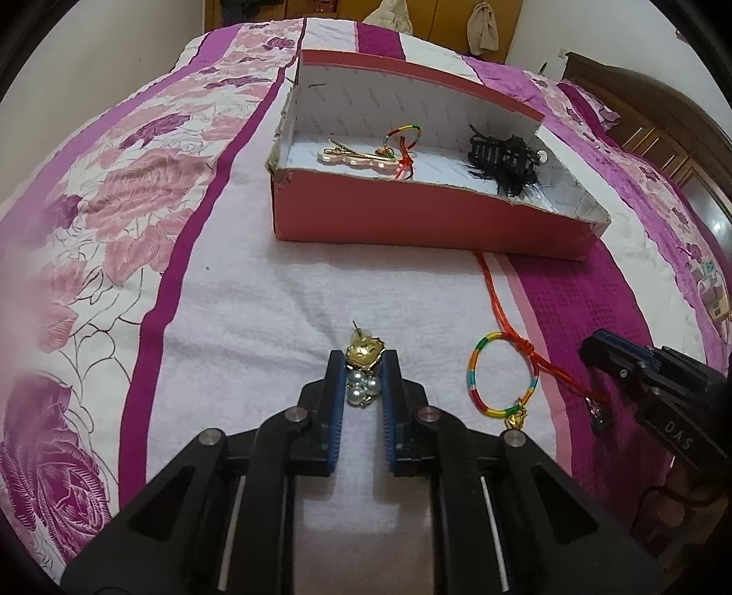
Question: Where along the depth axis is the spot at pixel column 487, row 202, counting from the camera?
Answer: 13.6 centimeters

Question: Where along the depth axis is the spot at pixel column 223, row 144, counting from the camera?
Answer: 20.1 centimeters

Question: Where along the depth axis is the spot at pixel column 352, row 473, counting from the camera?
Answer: 9.2 centimeters

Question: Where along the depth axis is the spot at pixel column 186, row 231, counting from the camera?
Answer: 14.8 centimeters

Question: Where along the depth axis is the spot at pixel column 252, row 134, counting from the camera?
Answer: 21.9 centimeters

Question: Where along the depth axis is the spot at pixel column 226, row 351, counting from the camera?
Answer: 11.1 centimeters

